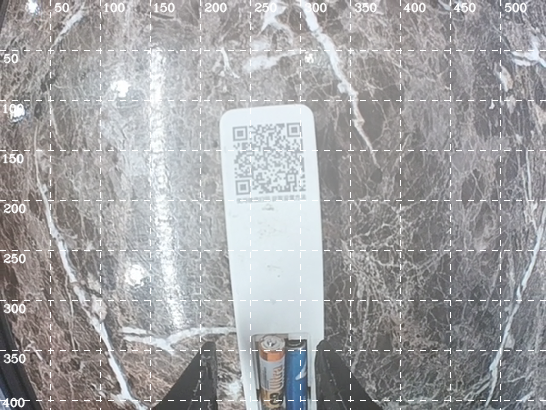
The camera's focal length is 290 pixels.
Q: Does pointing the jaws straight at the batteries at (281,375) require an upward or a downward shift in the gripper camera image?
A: Down.
